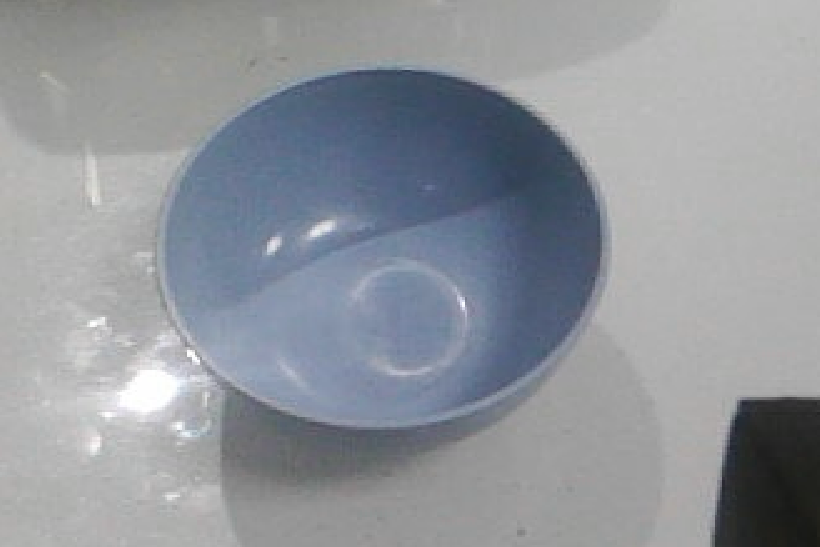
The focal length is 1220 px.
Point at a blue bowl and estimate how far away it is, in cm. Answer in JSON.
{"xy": [383, 243], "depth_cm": 42.7}
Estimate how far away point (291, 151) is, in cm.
41.4
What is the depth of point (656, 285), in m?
0.417
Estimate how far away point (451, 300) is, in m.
0.417
